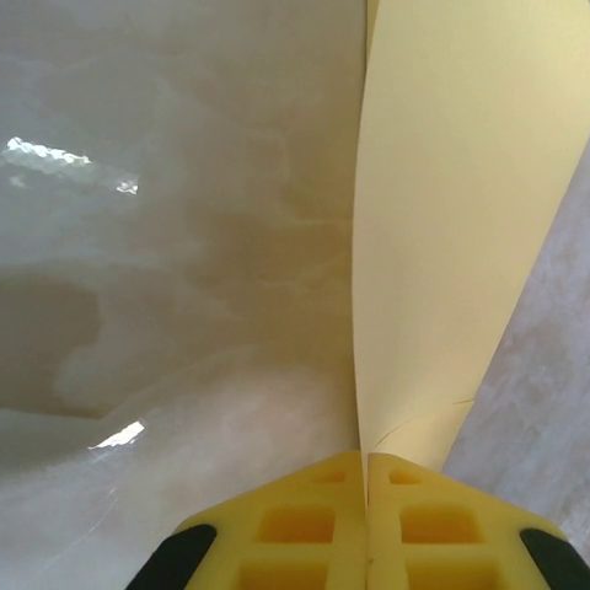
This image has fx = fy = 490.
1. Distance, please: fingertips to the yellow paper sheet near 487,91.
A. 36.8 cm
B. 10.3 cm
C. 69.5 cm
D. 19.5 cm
B.
